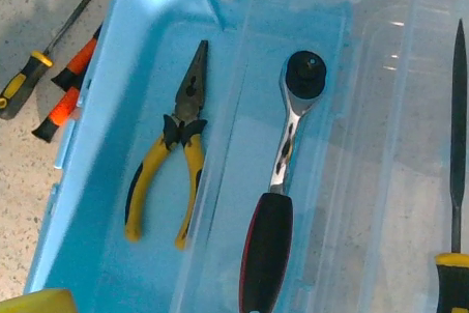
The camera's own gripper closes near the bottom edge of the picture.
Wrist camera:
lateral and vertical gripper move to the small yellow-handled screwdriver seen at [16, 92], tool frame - Left 20.7 cm; down 2.3 cm.
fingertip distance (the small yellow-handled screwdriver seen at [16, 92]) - 31.9 cm.
